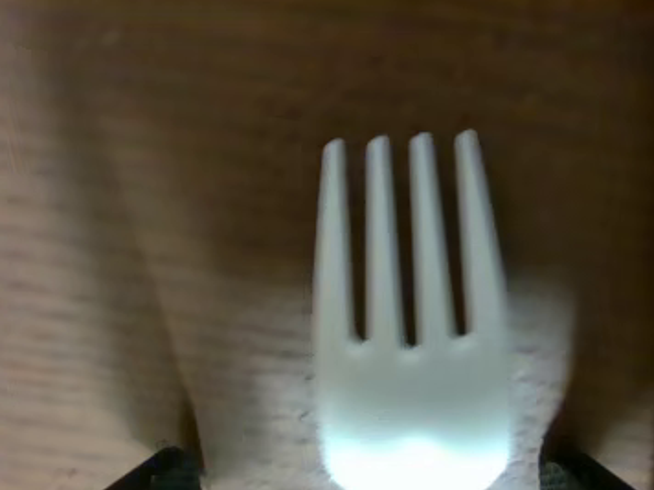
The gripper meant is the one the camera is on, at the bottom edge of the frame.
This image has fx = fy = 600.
Q: What is the two-direction offset between the gripper axis and the fork at x=416, y=400? In centimeters, please. Answer in a sentence.
A: Translate 0.8 centimeters right and 1.8 centimeters up.
